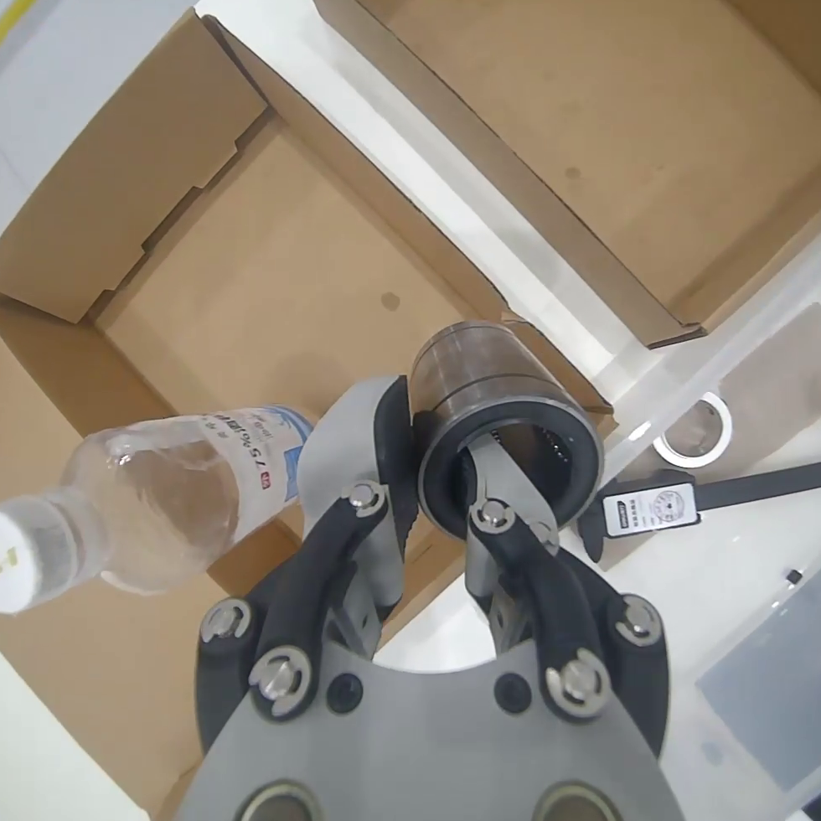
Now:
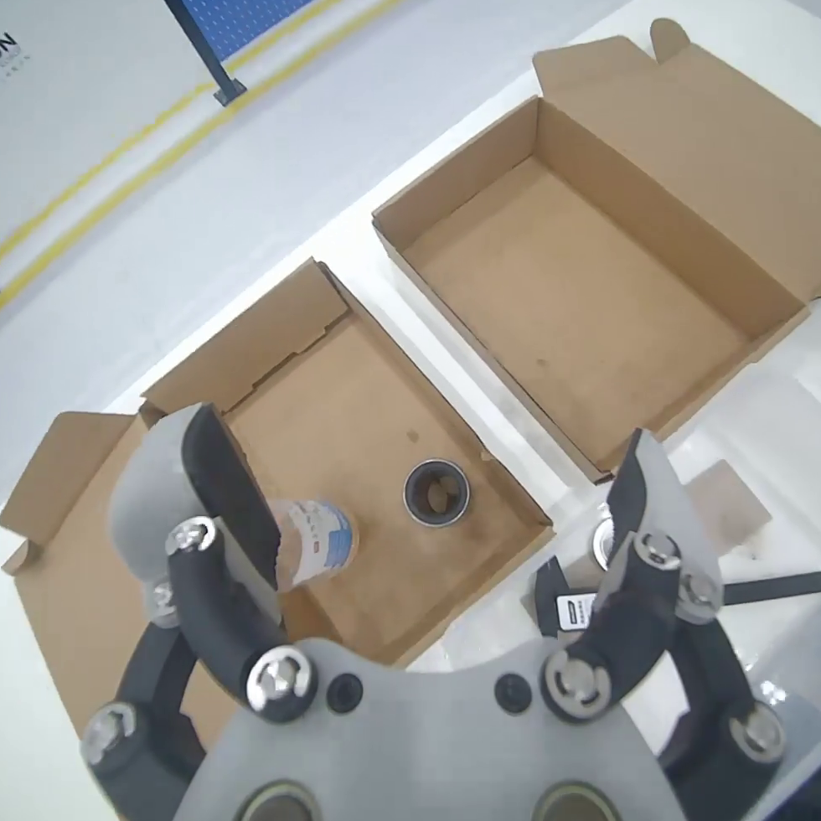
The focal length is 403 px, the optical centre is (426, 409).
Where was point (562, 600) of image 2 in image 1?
[610, 500]
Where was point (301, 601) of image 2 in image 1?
[268, 533]
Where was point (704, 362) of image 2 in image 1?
[799, 164]
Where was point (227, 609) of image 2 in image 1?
on the gripper
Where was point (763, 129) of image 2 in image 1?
out of view
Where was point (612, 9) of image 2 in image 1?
out of view
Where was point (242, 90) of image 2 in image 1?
out of view
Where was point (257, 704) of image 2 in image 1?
on the gripper
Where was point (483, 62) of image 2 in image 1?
out of view
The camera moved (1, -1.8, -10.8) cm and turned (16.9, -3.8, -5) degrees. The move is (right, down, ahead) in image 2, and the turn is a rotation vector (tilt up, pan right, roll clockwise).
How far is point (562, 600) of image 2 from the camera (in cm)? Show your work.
Same point in image 1: (610, 500)
Lens distortion: small
With the camera's turn undone = (610, 500) rotated by (-16.9, 3.8, 5) degrees = (655, 665)
Disparity in x = 655 - 562 = 93 px
Pixels from centre = 655 - 426 = 229 px
Depth = (focal length * move right - pixels from centre * move ahead) / disparity = (403 * 1 - 229 * (-10.8)) / 93 = (403 - (-2473.2)) / 93 = 2876.2 / 93 = 30.9 cm
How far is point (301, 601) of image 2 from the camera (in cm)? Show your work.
Same point in image 1: (268, 533)
Lens distortion: small
With the camera's turn undone = (268, 533) rotated by (-16.9, 3.8, 5) degrees = (261, 659)
Disparity in y = 659 - 601 = 58 px
Pixels from centre = 659 - 409 = 250 px
Depth = (focal length * move down - pixels from centre * move ahead) / disparity = (403 * (-1.8) - 250 * (-10.8)) / 58 = (-725.4 - (-2700)) / 58 = 1974.6 / 58 = 34.0 cm
